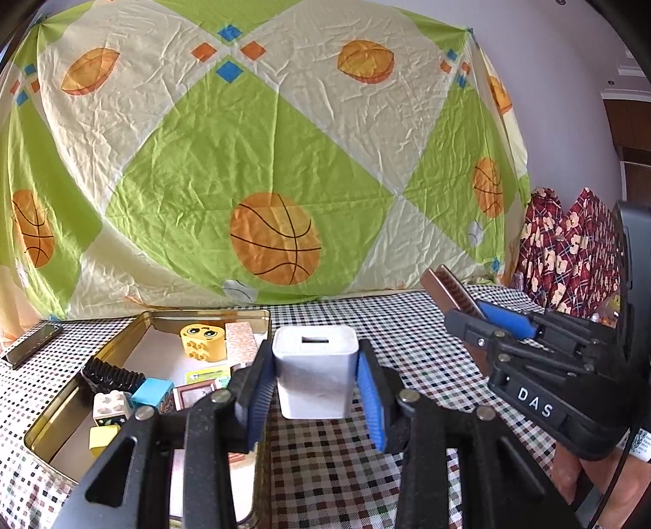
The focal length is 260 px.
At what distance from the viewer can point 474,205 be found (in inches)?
21.96

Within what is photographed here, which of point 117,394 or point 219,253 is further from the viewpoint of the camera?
point 219,253

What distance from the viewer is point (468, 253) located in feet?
1.889

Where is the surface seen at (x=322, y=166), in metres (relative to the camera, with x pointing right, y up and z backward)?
(-0.004, 0.168, -0.426)

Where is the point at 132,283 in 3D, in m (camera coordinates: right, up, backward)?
(-0.345, -0.029, -0.373)

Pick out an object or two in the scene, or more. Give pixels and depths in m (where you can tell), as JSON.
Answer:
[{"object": "small box", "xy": [241, 343], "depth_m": 0.208}, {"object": "gold tin", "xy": [89, 398]}, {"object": "checked tabletop", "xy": [407, 343], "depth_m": 0.350}, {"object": "white USB charger", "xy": [315, 370], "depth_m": 0.105}]

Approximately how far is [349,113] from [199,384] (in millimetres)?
472

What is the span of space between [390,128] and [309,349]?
48.3 centimetres

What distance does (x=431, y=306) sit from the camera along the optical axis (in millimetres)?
476

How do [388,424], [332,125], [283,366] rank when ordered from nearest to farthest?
[388,424]
[283,366]
[332,125]

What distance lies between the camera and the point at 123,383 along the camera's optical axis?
0.169 metres

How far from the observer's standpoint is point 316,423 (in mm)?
204

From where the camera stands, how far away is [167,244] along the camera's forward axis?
1.225 ft

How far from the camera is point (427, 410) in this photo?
0.066 metres

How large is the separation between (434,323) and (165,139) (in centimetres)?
54.3

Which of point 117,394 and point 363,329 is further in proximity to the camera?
point 363,329

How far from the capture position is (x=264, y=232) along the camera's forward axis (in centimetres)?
41.6

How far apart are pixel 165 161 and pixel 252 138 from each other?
14.7cm
